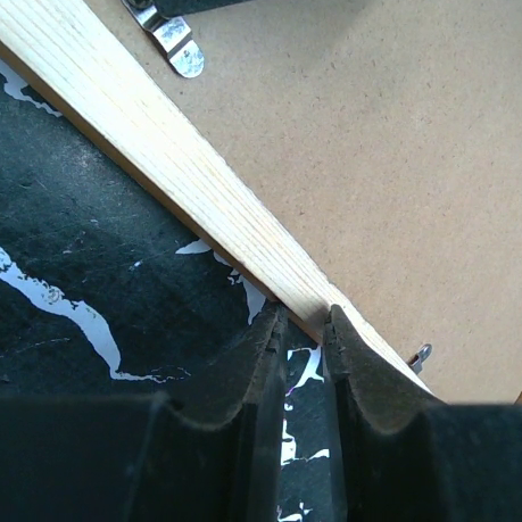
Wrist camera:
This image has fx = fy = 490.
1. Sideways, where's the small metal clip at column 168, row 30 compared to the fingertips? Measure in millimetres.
Left: 28 mm.
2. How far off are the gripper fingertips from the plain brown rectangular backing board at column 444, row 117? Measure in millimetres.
86 mm.
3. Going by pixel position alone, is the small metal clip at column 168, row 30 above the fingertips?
Yes.
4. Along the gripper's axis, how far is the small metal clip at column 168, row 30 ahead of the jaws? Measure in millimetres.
21 mm.
